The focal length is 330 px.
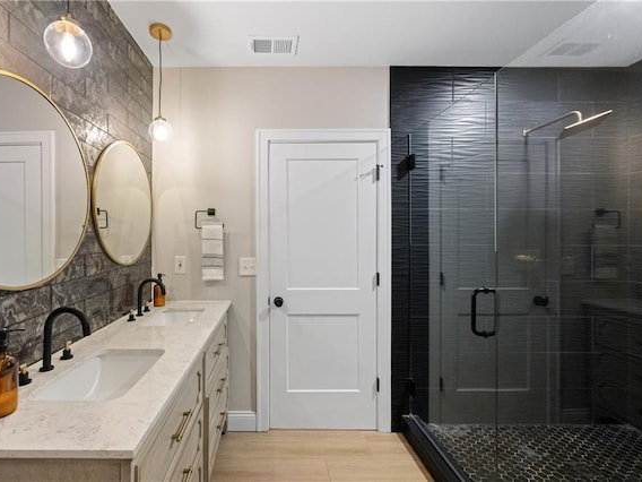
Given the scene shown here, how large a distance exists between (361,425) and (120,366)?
1.79 m

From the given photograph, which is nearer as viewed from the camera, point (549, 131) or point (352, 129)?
point (549, 131)

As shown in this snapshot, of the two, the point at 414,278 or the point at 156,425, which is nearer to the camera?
the point at 156,425

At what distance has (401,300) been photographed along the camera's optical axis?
8.11 ft

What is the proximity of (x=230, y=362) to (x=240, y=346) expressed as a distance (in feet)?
0.46

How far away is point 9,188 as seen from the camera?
3.61 feet

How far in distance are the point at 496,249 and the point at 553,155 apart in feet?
1.86

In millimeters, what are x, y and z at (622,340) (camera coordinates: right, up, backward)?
(1496, -492, -1680)

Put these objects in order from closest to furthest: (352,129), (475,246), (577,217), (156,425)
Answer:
1. (156,425)
2. (577,217)
3. (475,246)
4. (352,129)

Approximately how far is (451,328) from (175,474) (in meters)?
1.81

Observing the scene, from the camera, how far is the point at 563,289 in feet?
5.95

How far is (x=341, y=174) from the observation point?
2451mm

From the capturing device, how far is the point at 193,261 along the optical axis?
2.43 metres

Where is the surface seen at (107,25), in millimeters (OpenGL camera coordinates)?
(-1208, 1218, -1804)

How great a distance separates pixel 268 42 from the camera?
2.15 m

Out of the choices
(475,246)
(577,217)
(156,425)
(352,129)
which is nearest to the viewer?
(156,425)

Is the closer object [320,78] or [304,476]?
[304,476]

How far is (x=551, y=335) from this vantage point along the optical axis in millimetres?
1874

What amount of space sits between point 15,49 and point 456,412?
2932mm

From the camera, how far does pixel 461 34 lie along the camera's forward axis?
213 cm

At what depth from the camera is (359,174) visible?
2.46 metres

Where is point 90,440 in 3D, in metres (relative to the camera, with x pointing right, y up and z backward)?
(-0.56, -0.49, -0.77)

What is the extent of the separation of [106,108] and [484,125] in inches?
87.5
